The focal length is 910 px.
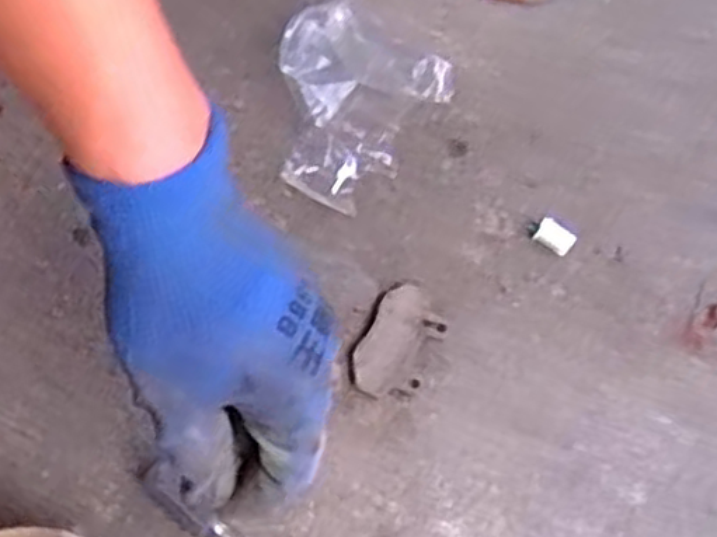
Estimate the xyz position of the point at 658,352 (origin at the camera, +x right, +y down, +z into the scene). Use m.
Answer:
(0.155, 0.044, 0.517)

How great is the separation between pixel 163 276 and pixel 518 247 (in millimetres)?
285

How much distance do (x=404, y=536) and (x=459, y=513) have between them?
30 mm

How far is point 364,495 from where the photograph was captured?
1.454 ft

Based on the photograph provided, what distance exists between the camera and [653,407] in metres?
0.501

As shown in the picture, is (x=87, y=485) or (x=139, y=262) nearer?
(x=139, y=262)

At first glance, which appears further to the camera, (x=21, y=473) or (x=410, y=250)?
(x=410, y=250)

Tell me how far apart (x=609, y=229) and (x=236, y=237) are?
30.8 centimetres

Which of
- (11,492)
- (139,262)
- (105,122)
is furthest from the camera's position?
(11,492)

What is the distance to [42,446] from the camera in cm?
41.7

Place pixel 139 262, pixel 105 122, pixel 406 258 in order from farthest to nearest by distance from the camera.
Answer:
1. pixel 406 258
2. pixel 139 262
3. pixel 105 122

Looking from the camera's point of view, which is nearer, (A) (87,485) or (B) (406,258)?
(A) (87,485)

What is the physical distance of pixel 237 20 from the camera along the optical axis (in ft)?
1.944

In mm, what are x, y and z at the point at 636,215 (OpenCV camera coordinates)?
(159, -31, 570)

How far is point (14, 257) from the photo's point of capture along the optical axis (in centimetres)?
46.5

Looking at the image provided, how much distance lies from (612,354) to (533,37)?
23.7 cm

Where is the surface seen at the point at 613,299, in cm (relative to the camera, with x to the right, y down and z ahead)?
(13.7, 1.7, 53.3)

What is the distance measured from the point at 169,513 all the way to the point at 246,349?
14.9 centimetres

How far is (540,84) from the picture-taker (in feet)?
2.024

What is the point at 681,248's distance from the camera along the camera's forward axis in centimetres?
55.8

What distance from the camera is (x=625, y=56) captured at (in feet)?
2.091

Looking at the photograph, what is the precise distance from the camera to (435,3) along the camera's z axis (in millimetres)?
624

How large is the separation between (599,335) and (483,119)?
0.158m
